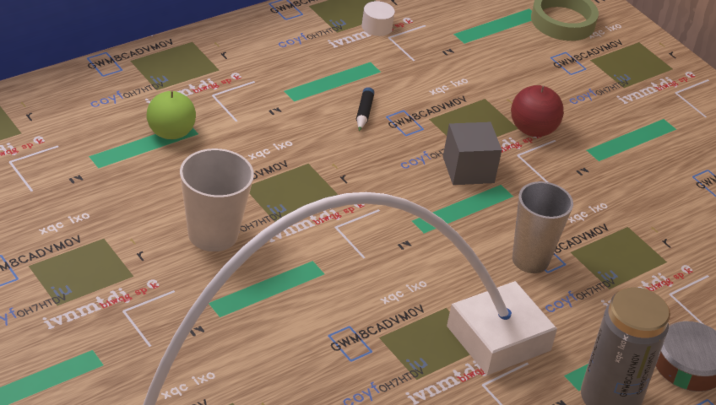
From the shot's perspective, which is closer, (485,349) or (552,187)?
(485,349)

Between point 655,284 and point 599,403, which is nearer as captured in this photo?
point 599,403

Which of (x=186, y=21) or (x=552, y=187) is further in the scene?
(x=186, y=21)

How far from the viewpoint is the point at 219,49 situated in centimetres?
212.7

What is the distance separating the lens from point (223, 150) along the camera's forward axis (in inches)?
71.33

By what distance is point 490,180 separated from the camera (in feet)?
6.472

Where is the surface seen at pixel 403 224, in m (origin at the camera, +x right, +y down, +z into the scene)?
(0.056, 0.027, 1.899)

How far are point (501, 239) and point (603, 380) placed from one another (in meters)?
0.295

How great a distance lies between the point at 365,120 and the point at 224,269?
0.655 m

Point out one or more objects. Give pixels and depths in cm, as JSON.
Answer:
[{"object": "cube", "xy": [472, 153], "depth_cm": 193.3}]

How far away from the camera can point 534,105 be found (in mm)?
2014

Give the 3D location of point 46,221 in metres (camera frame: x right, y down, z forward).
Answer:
(-0.375, 0.023, 1.833)

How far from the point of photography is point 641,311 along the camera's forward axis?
1614 millimetres

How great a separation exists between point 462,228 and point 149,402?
56.3cm

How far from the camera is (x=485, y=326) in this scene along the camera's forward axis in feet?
5.660

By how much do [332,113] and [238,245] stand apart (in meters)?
0.293

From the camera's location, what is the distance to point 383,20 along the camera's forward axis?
2.175 metres

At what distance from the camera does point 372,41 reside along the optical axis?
7.153ft
